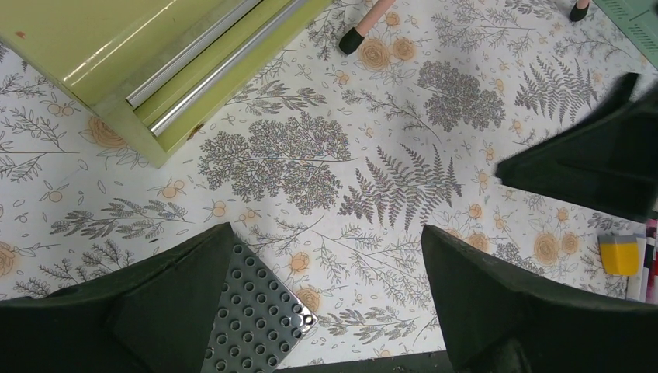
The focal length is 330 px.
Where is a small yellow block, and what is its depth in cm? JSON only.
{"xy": [618, 246], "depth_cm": 43.2}
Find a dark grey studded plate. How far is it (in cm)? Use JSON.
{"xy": [264, 318], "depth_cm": 30.9}
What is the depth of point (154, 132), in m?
0.24
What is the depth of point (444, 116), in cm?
40.5
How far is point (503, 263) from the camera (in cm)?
9.8
